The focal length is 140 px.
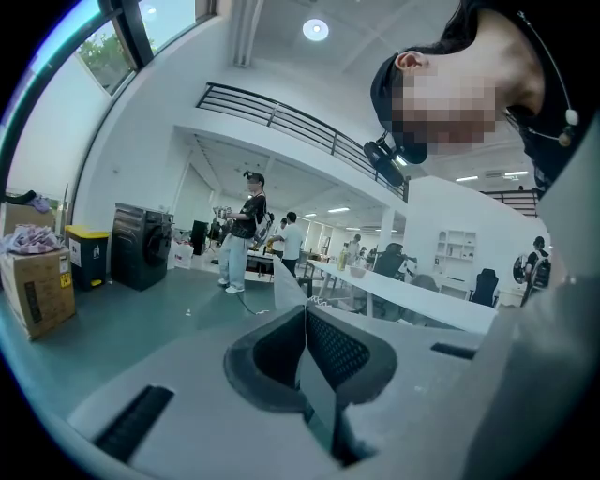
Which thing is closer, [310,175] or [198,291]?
[198,291]

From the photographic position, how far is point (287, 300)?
56.8 centimetres

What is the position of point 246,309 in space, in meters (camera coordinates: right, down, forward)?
(-0.609, 0.781, 1.392)

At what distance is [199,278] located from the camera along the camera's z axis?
1808mm

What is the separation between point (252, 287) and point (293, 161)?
2307mm

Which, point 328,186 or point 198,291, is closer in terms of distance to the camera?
point 198,291

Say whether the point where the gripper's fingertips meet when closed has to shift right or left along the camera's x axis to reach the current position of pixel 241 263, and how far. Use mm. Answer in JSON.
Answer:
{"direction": "left", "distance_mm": 770}

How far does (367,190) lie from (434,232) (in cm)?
206.8

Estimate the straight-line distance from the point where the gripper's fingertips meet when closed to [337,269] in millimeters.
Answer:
897

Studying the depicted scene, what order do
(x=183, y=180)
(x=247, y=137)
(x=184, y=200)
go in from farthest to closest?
(x=184, y=200)
(x=183, y=180)
(x=247, y=137)

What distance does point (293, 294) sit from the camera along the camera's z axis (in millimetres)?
546

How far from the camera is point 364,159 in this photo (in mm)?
3204

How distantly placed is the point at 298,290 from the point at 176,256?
2.44 meters

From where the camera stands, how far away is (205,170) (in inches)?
142.96

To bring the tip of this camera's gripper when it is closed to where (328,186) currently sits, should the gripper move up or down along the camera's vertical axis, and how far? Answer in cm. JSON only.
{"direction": "up", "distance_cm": 144.0}

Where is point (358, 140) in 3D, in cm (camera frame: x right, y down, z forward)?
(147.9, -257.3, 312.9)

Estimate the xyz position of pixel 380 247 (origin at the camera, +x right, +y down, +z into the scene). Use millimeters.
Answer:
(2103, 234, 3531)

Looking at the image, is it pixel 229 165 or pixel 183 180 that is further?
pixel 229 165

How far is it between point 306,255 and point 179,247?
4163 mm

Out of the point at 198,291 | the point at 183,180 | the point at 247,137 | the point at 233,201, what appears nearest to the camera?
the point at 198,291

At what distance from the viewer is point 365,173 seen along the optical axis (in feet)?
10.73

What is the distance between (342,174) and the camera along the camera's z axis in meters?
2.75

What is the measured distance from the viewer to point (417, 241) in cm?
320.7

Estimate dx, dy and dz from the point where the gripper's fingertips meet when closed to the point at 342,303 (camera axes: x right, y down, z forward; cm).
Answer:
(33.2, 49.1, 99.1)

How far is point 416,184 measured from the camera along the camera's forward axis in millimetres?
3481

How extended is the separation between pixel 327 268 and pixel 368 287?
0.36 meters

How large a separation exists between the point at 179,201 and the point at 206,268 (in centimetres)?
187.5
